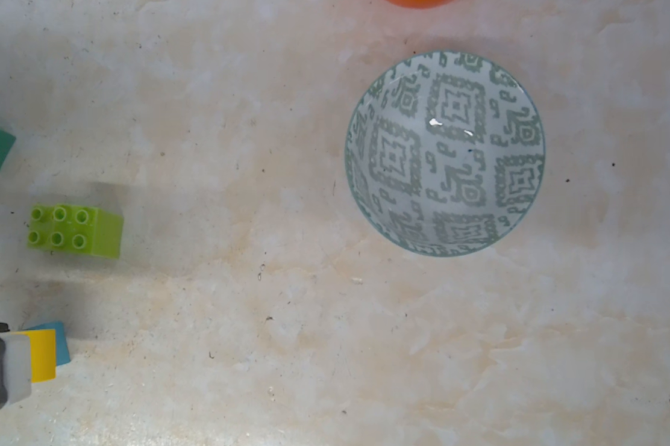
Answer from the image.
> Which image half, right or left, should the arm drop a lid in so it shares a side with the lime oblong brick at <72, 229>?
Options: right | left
left
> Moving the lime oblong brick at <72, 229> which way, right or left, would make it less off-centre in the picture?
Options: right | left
right
